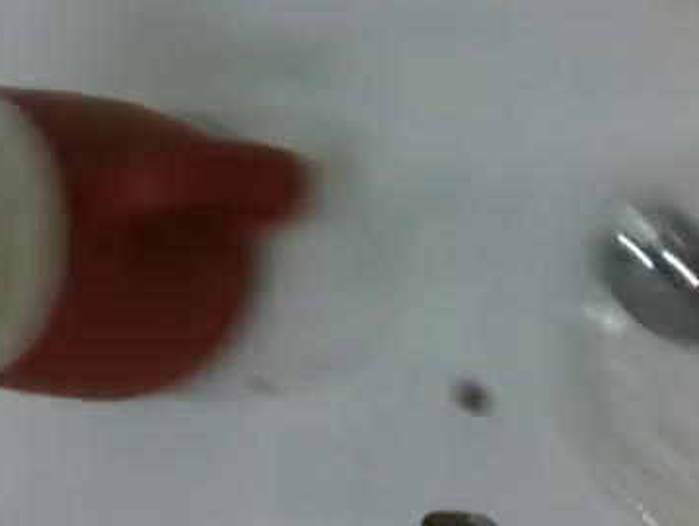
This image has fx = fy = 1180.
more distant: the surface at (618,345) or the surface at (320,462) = the surface at (320,462)
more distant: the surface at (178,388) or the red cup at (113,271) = the surface at (178,388)
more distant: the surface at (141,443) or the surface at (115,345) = the surface at (141,443)
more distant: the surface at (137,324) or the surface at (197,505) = the surface at (197,505)
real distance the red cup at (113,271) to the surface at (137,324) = 0.02 m
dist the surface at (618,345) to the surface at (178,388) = 0.15 m
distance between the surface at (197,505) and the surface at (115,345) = 0.08 m
